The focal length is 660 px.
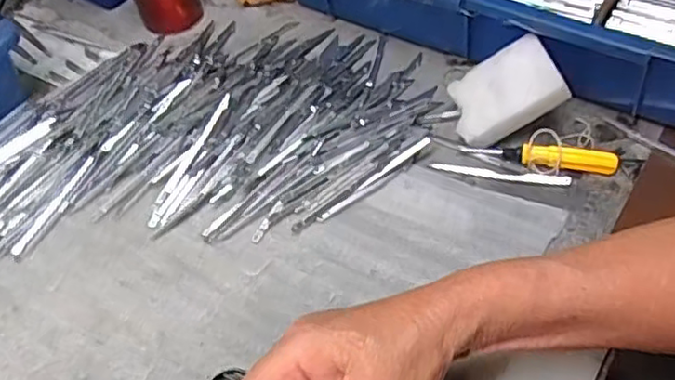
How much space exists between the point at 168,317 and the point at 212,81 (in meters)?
0.204

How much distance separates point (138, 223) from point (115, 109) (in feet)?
0.374

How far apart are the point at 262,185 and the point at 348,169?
0.210 feet

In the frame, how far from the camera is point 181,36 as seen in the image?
631 millimetres

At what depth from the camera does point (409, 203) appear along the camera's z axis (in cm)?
48.3

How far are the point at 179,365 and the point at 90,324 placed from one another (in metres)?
0.071

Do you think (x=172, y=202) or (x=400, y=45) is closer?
(x=172, y=202)

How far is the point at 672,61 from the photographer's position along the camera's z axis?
0.434m

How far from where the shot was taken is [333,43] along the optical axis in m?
0.613

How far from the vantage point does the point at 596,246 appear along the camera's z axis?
0.327 meters

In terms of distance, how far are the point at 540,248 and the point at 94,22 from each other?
48.7 cm

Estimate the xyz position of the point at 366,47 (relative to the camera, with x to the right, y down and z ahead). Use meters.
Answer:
(0.027, -0.129, 0.600)

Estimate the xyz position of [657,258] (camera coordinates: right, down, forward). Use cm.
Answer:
(15.6, 3.4, 31.3)

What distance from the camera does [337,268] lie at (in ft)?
1.476

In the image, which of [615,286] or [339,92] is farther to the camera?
[339,92]

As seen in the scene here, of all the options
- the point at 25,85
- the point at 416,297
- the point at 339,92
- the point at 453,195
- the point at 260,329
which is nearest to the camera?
the point at 416,297

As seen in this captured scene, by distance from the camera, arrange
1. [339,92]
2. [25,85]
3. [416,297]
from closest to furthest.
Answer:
[416,297]
[339,92]
[25,85]

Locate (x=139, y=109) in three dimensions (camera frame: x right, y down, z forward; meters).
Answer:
(-0.158, -0.065, 0.549)

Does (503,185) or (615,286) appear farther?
(503,185)

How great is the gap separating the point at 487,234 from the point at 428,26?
0.678 ft

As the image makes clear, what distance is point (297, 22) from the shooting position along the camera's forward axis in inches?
25.24

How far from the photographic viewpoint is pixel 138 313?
45.1 centimetres

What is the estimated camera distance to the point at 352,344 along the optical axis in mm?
290
